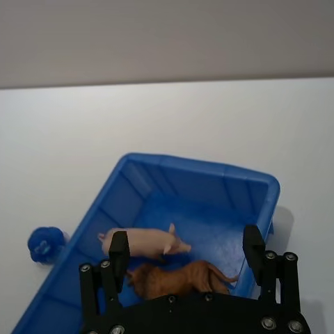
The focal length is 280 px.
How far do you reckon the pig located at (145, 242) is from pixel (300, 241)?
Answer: about 0.154 m
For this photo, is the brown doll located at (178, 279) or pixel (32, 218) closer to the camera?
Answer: the brown doll located at (178, 279)
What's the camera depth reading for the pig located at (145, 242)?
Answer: about 0.270 m
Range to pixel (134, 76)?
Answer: about 0.538 m
